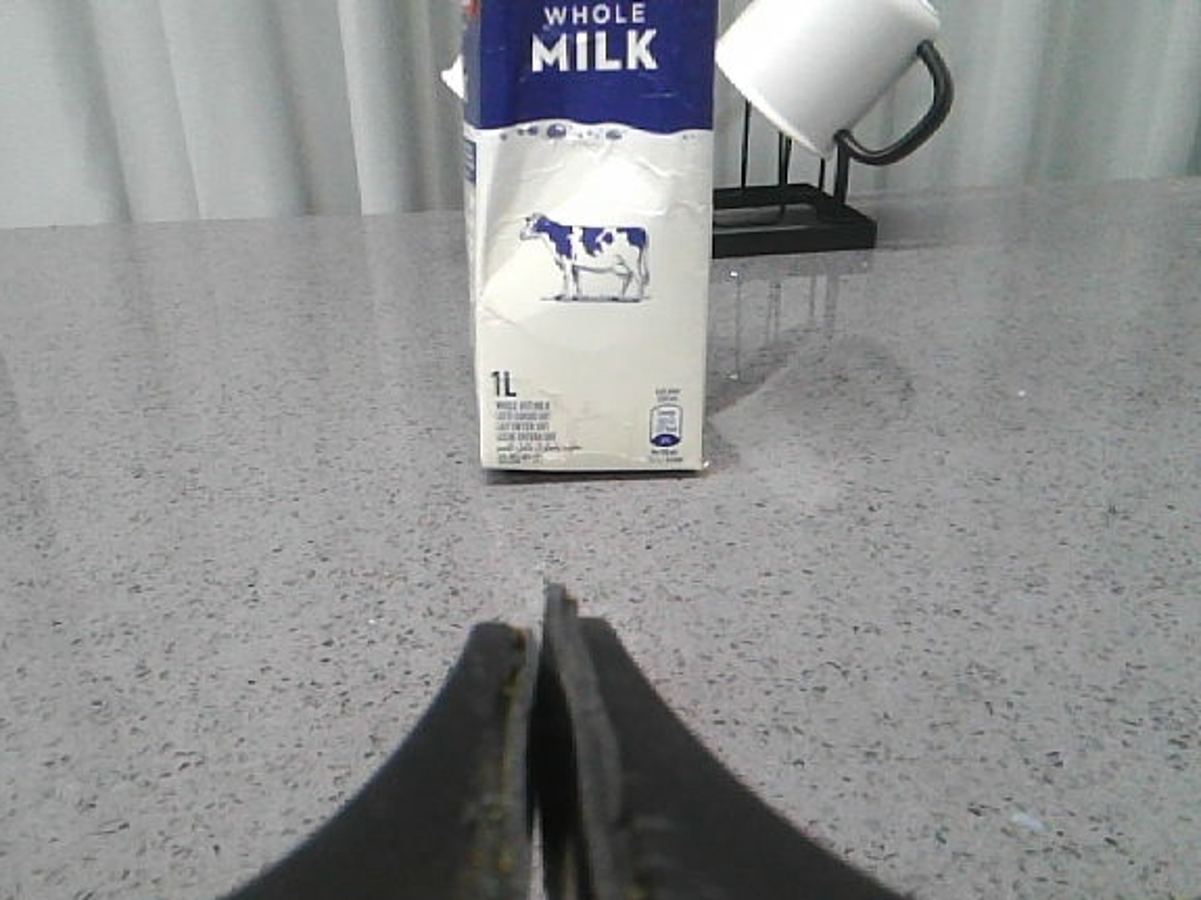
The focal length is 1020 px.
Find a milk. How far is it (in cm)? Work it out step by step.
Pixel: (590, 95)
Edge pixels: (468, 235), (709, 235)
Span in the image = 709 - 468 = 241 px
Actual span: about 7.2 cm
Depth = focal length * actual span / span in the image = 1020 * 7.2 / 241 = 30.5 cm
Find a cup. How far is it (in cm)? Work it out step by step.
Pixel: (813, 63)
Edge pixels: (734, 82), (951, 82)
Span in the image = 951 - 734 = 217 px
Actual span: about 10.9 cm
Depth = focal length * actual span / span in the image = 1020 * 10.9 / 217 = 51.2 cm
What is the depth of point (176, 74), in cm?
72.0
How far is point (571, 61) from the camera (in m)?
0.289
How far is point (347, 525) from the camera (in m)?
0.323
